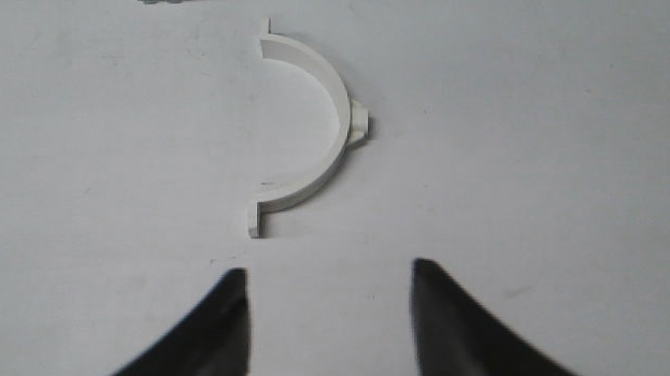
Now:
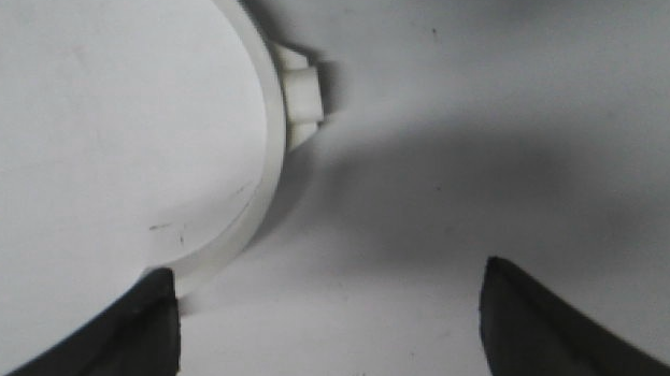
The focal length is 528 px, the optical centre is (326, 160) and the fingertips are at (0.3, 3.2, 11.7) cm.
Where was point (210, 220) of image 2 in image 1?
[295, 183]
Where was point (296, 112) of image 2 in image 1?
[355, 123]
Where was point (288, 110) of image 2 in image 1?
[352, 122]
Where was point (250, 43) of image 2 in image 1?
[339, 97]
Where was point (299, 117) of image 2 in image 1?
[356, 126]
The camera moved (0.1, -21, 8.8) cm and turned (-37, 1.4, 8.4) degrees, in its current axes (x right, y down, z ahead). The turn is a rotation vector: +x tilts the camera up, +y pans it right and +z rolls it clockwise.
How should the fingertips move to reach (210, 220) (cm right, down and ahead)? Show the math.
In image 1: (295, 183)
Lens distortion: small
Without the rotation = (295, 183) rotated by (37, -1.4, -8.4) degrees = (249, -195)
Shift in y = -195 - 220 = -415 px
Pixels from centre = -195 - 160 = -355 px
Depth = (focal length · move down - pixels from centre · move ahead) / shift = (528 · (-21) - (-355) · 8.8) / (-415) = (-11088 - (-3124)) / (-415) = -7964 / (-415) = 19.2 cm
Right of the camera = (x - centre x) · depth / focal length = (210 - 326) · 19.2 / 528 = -4.2 cm
Down from the camera = (y - centre y) · depth / focal length = (220 - 160) · 19.2 / 528 = 2.2 cm
Offset = (right, down, depth) - fingertips = (-4.2, 2.2, 19.2) - (0.3, 3.2, 11.7) = (-4.5, -1.0, 7.5) cm
Between the fingers? no
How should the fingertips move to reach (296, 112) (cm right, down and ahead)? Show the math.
In image 1: (355, 123)
Lens distortion: small
Without the rotation = (355, 123) rotated by (37, -1.4, -8.4) degrees = (310, -302)
Shift in y = -302 - 112 = -414 px
Pixels from centre = -302 - 160 = -462 px
Depth = (focal length · move down - pixels from centre · move ahead) / shift = (528 · (-21) - (-462) · 8.8) / (-414) = (-11088 - (-4065.6)) / (-414) = -7022.4 / (-414) = 17.0 cm
Right of the camera = (x - centre x) · depth / focal length = (296 - 326) · 17.0 / 528 = -1.0 cm
Down from the camera = (y - centre y) · depth / focal length = (112 - 160) · 17.0 / 528 = -1.5 cm
Offset = (right, down, depth) - fingertips = (-1.0, -1.5, 17.0) - (0.3, 3.2, 11.7) = (-1.3, -4.7, 5.3) cm
Between the fingers? no
